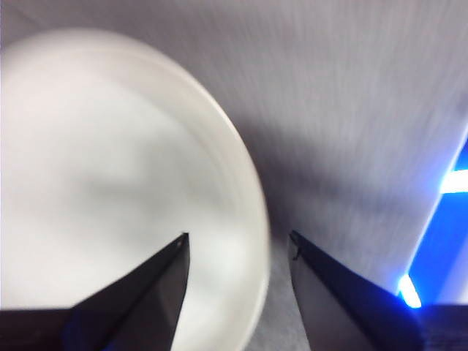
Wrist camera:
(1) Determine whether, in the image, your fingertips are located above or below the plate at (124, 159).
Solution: Below
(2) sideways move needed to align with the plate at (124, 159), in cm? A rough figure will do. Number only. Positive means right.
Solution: -6
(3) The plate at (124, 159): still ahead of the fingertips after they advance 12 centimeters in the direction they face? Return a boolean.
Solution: False
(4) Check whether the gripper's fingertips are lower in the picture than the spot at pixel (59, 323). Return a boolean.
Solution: False
